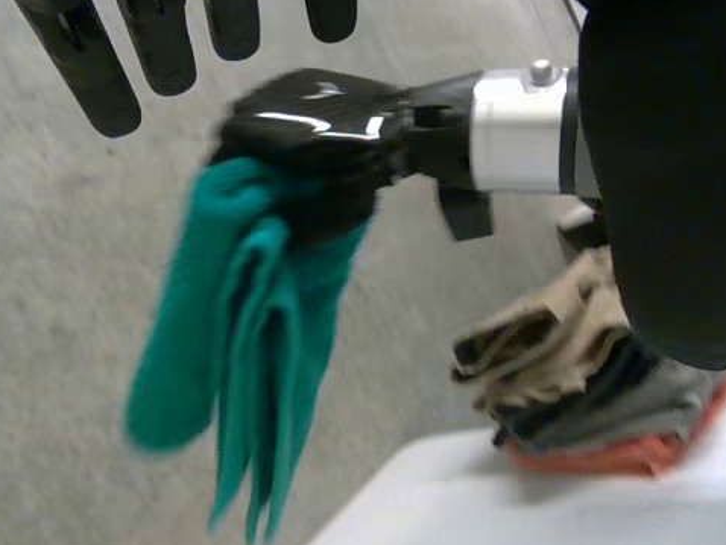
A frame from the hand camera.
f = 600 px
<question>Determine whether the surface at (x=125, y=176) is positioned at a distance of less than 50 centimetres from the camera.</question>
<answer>No</answer>
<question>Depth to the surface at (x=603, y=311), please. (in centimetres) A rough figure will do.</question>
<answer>59 centimetres, roughly.</answer>
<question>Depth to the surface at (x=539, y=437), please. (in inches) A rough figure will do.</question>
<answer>It's roughly 25 inches from the lens.</answer>
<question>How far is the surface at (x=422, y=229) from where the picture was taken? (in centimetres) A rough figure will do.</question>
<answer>It's about 126 centimetres away.</answer>
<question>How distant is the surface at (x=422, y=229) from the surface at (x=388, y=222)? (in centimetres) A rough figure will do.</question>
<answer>Best guess: 11 centimetres.</answer>
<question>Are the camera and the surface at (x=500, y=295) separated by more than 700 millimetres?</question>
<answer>Yes</answer>
